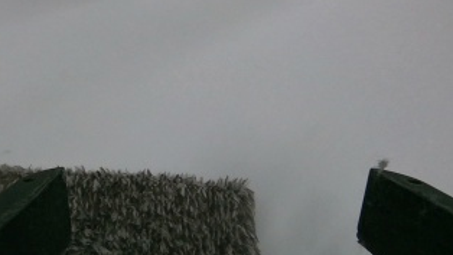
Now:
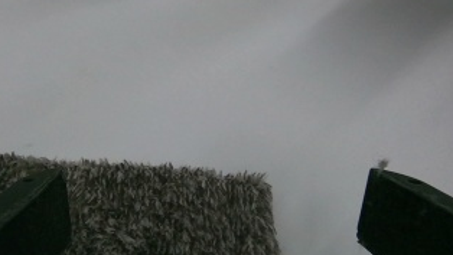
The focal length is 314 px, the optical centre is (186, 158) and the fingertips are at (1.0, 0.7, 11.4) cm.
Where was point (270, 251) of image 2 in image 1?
out of view
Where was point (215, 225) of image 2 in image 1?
[195, 234]
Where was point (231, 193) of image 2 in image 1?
[211, 201]
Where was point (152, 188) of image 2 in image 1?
[129, 196]
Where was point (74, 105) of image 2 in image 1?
[52, 111]
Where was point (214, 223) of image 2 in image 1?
[194, 233]
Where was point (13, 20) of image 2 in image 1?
out of view
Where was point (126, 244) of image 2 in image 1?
out of view
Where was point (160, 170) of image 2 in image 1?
[138, 178]
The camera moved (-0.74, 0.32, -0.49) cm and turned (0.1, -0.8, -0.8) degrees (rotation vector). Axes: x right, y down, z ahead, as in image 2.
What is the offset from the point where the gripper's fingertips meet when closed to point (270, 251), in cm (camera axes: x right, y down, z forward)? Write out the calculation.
Same point in image 1: out of view, so can't triangulate
Estimated depth: about 12.4 cm
Right of the camera = (x - centre x) * depth / focal length = (270 - 186) * 12.4 / 314 = 3.3 cm
Down from the camera = (y - centre y) * depth / focal length = (251 - 158) * 12.4 / 314 = 3.7 cm
Offset = (right, down, depth) - fingertips = (3.3, 3.7, 12.4) - (1.0, 0.7, 11.4) = (2.3, 3.0, 1.0) cm
Between the fingers? no
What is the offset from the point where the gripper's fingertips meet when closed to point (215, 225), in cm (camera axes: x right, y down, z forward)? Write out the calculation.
Same point in image 1: (195, 234)
Lens distortion: small
Corrected for the turn = (195, 234) rotated by (-0.1, 0.8, 0.8) degrees = (198, 235)
Disparity in x = 198 - 215 = -17 px
Pixels from centre = 198 - 186 = 12 px
Depth = (focal length * move right - pixels from centre * move ahead) / disparity = (314 * (-0.74) - 12 * (-0.49)) / (-17) = (-232.36 - (-5.88)) / (-17) = -226.48 / (-17) = 13.3 cm
Right of the camera = (x - centre x) * depth / focal length = (215 - 186) * 13.3 / 314 = 1.2 cm
Down from the camera = (y - centre y) * depth / focal length = (225 - 158) * 13.3 / 314 = 2.8 cm
Offset = (right, down, depth) - fingertips = (1.2, 2.8, 13.3) - (1.0, 0.7, 11.4) = (0.2, 2.1, 1.9) cm
Between the fingers? no
